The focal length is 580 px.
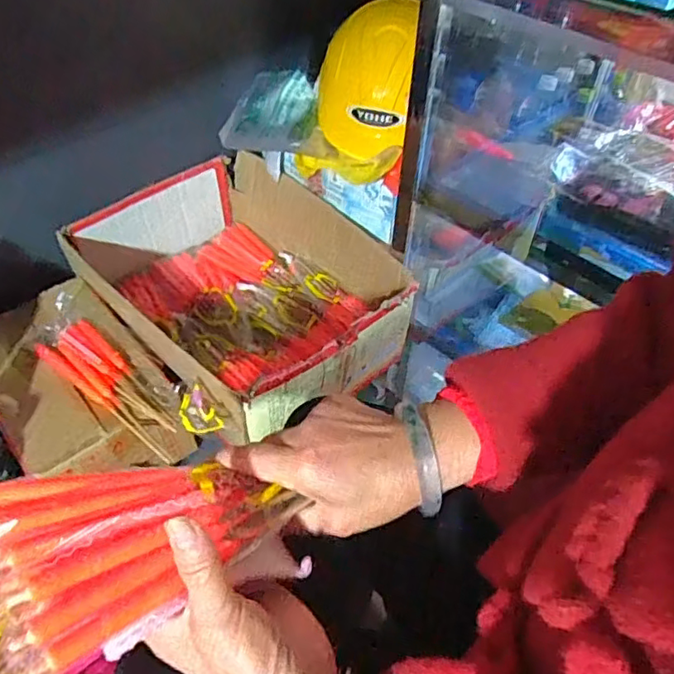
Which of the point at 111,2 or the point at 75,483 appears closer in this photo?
the point at 75,483

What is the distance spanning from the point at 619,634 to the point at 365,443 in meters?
0.178

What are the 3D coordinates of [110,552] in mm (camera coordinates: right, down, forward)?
(-116, 110, 295)

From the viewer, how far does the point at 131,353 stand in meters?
0.709

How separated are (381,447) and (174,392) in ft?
1.289

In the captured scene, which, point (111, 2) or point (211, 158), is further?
point (211, 158)

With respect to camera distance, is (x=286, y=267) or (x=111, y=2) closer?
(x=111, y=2)

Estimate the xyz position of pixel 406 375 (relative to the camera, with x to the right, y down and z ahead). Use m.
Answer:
(0.123, 0.068, 1.017)

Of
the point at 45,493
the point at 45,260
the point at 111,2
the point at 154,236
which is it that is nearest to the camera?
the point at 45,493

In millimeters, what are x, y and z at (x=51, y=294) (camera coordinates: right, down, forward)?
(-387, -58, 785)

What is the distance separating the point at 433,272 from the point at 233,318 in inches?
11.77

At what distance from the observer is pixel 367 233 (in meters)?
0.827

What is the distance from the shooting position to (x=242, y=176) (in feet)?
3.104

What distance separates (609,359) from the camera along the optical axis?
0.335 meters

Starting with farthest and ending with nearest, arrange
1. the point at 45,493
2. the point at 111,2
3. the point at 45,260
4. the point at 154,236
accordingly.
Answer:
the point at 154,236
the point at 45,260
the point at 111,2
the point at 45,493

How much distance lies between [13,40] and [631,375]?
2.603 ft

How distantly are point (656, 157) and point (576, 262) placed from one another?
19.4 cm

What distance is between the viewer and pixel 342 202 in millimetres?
833

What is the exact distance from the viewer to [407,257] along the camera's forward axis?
2.513ft

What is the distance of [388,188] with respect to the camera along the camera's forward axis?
0.740 m

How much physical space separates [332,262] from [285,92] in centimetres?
25.9

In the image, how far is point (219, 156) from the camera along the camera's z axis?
92.2cm

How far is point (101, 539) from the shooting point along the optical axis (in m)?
0.298
